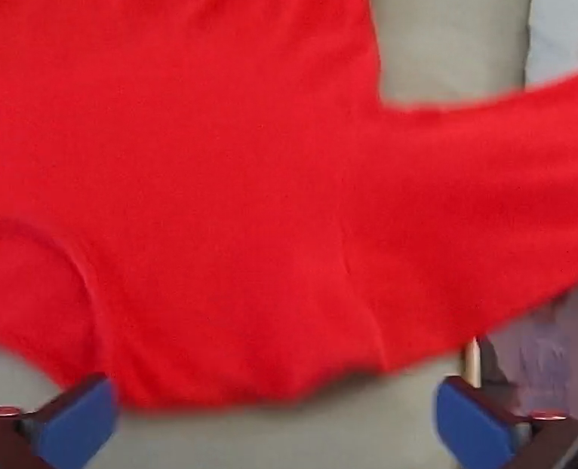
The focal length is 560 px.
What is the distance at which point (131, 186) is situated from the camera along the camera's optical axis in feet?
0.922

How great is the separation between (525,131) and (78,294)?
24.6 centimetres

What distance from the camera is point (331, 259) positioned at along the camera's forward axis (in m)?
0.254

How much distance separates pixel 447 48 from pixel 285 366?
27.7cm

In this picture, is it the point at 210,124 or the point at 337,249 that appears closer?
the point at 337,249

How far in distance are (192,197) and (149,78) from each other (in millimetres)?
111

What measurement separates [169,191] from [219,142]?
44 mm

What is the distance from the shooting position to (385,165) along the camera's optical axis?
0.288 meters

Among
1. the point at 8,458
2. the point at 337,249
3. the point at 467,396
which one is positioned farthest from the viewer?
the point at 337,249

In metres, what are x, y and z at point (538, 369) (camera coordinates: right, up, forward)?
(0.112, -0.060, 0.232)

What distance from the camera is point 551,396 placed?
223mm

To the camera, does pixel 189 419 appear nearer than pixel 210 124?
Yes

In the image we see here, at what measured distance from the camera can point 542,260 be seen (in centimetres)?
25.1

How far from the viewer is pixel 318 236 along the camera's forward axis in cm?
26.3

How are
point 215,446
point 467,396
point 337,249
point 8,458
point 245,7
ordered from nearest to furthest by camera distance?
point 8,458
point 467,396
point 215,446
point 337,249
point 245,7

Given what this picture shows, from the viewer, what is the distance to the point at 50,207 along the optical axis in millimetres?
269

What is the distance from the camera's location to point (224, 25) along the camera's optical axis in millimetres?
383

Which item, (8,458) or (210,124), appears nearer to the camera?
(8,458)

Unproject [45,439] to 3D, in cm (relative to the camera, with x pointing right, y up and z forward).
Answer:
(-4.4, -3.7, 9.0)

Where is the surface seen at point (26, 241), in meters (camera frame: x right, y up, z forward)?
(-0.129, -0.003, 0.256)

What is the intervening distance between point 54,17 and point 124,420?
0.324 meters

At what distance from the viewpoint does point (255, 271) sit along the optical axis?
25.0 cm

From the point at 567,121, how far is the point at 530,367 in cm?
14.6
